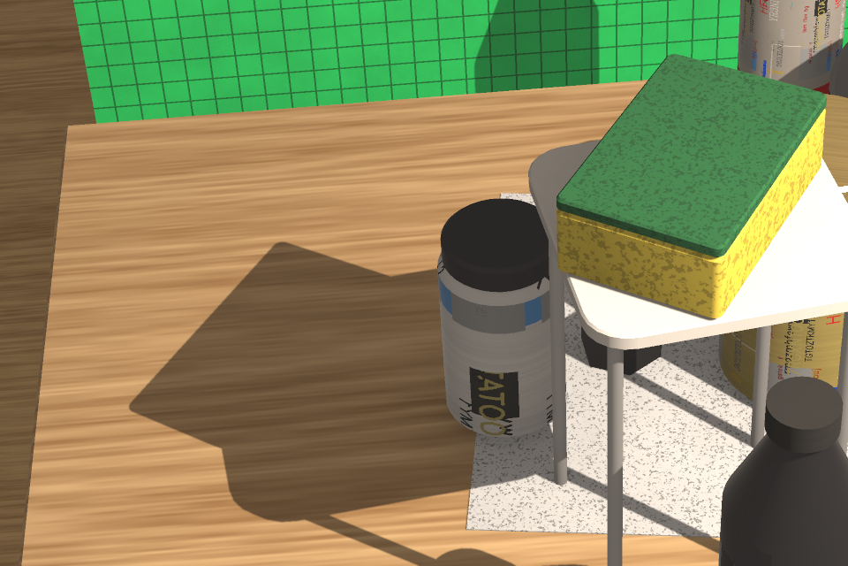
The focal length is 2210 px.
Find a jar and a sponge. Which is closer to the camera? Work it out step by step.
Jar: pixel (496, 317), depth ≈ 107.0 cm
Sponge: pixel (691, 184), depth ≈ 89.7 cm
Comparison: 89.7 < 107.0
Closer: sponge
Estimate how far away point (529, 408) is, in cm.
111.3
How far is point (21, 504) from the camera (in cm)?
237.4
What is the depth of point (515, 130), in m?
1.328
